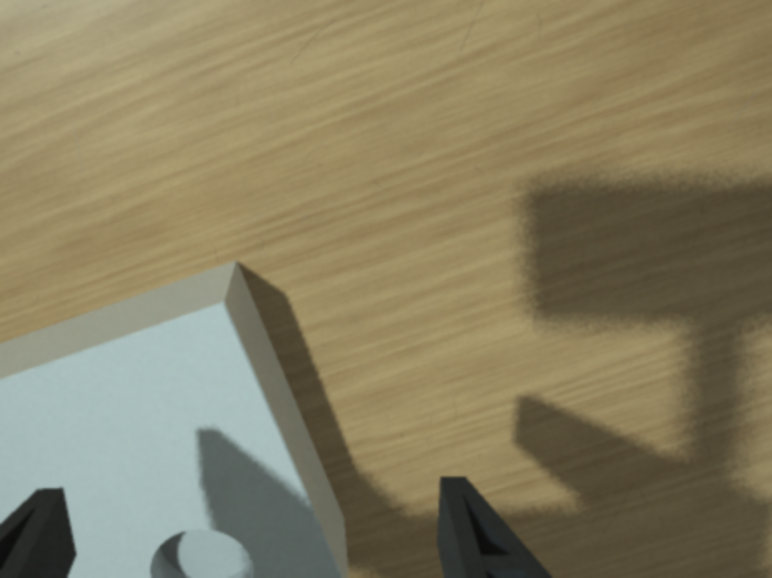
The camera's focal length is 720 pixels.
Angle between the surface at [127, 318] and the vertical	0 deg
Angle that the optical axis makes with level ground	69 deg
